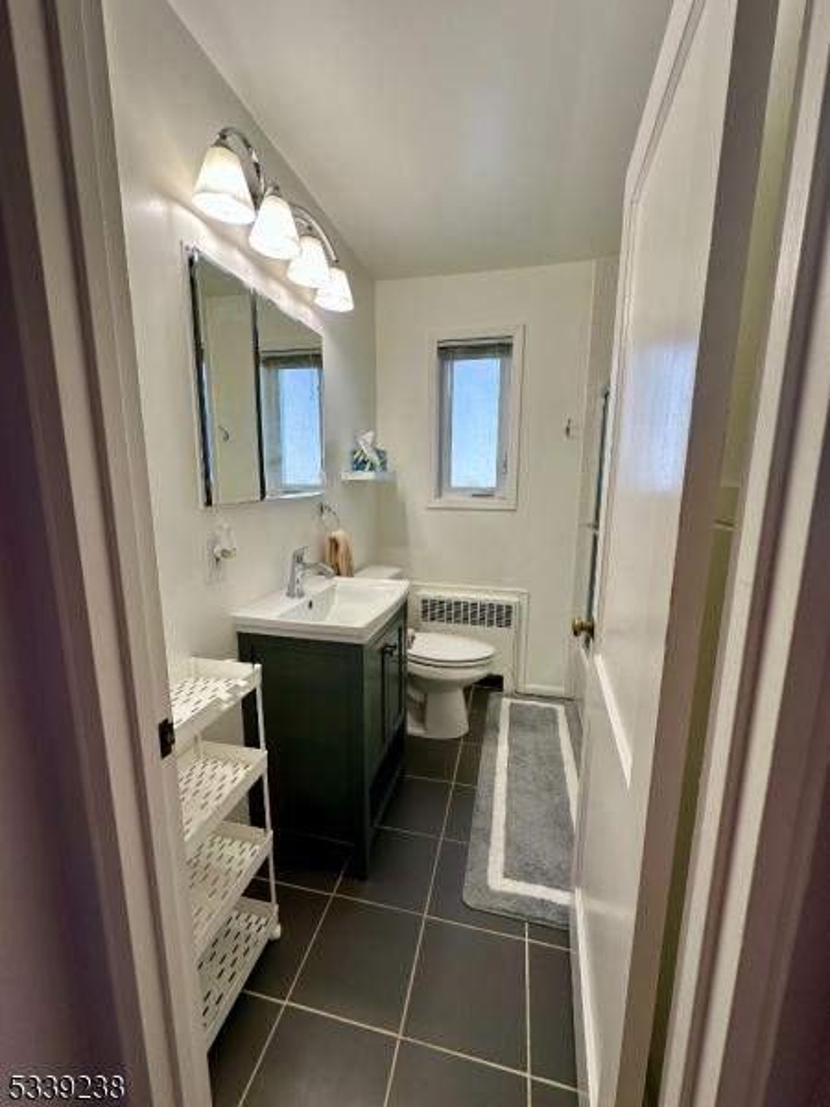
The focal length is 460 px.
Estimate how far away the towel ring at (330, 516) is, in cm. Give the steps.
Edges: (322, 501), (332, 534)
Real size ≈ 15.8 cm
Size in the image = √((332 − 322)² + (534 − 501)²) = 34 px
Depth = focal length × real size / size in the image = 460 × 15.8 / 34 = 213.8 cm
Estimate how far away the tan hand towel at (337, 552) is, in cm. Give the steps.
Edges: (339, 528), (343, 577)
Real size ≈ 22.1 cm
Size in the image = √((343 − 339)² + (577 − 528)²) = 49 px
Depth = focal length × real size / size in the image = 460 × 22.1 / 49 = 207.5 cm
